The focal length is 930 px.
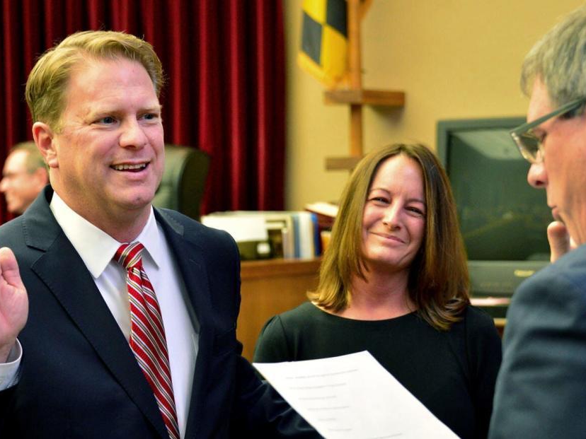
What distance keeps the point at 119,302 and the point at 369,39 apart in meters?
3.76

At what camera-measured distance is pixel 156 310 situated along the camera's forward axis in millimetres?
1681

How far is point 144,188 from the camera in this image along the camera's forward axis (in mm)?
1725

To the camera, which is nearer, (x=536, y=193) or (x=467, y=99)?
(x=536, y=193)

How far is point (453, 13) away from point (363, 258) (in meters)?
2.91

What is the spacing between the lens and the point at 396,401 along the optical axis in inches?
69.2

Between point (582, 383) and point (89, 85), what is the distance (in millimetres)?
1082

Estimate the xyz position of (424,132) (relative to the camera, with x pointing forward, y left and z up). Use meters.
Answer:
(4.98, -0.70, 0.47)

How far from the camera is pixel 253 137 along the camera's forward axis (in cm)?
566

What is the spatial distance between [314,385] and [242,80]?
4.00 m

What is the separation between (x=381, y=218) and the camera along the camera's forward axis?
2282mm

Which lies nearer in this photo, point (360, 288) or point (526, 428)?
point (526, 428)

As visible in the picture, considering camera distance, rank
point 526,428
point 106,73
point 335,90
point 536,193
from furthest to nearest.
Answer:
point 335,90, point 536,193, point 106,73, point 526,428

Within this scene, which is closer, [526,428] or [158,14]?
[526,428]

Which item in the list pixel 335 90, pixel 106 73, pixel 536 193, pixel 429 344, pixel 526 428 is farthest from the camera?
pixel 335 90

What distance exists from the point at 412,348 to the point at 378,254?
0.80 ft

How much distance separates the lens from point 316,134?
552 centimetres

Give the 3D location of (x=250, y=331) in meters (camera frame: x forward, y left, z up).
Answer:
(4.16, 0.19, -0.50)

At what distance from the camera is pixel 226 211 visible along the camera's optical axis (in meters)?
5.64

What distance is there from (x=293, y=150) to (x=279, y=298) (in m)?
1.57

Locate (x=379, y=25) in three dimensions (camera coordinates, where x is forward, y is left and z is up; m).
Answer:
(5.13, -0.48, 1.07)

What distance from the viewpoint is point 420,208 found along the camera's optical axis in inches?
90.0

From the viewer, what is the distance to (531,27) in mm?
4565
